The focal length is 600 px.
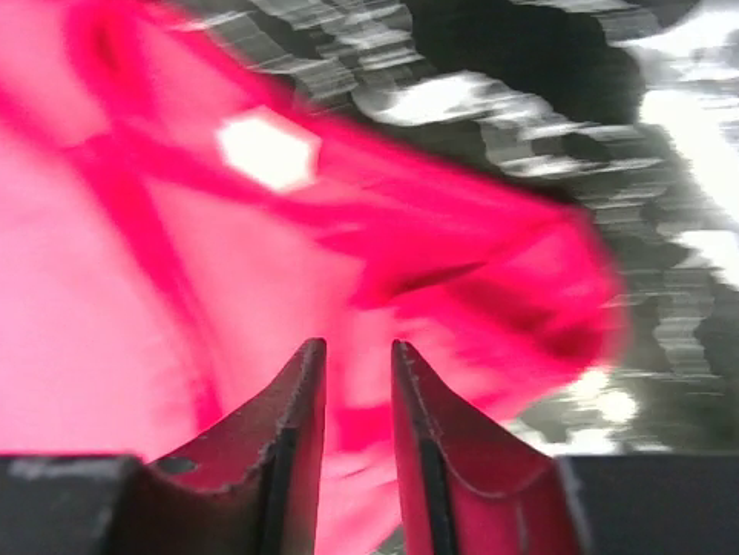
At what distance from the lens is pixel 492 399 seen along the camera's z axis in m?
0.236

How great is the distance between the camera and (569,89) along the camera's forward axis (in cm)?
18.6

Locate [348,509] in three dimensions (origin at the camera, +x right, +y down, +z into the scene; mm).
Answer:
(-11, 117, 303)

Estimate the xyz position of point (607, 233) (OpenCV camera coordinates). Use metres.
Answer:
(0.080, -0.015, 0.201)

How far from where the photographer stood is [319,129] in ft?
0.716

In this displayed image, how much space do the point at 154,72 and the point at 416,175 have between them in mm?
110

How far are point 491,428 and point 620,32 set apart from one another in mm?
137

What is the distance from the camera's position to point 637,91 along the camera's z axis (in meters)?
0.180

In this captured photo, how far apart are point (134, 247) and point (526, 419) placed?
189 millimetres

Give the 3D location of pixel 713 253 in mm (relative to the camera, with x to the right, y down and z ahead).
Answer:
(110, -8, 192)

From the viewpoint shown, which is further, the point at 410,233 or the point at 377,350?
the point at 377,350

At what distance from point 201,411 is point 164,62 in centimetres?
17.1

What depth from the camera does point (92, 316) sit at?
307 millimetres

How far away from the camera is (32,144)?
0.269m

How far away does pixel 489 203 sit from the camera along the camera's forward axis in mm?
210

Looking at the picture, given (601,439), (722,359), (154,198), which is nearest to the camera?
(722,359)

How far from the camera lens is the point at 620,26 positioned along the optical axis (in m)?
0.174

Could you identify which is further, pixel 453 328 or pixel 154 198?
pixel 154 198

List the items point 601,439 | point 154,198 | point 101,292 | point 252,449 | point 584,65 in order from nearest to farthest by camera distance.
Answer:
point 252,449 < point 584,65 < point 601,439 < point 154,198 < point 101,292

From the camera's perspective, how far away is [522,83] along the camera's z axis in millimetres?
190

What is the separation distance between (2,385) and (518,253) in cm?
32.7

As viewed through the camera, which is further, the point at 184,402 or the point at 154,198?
the point at 184,402

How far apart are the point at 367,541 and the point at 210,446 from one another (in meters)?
0.252
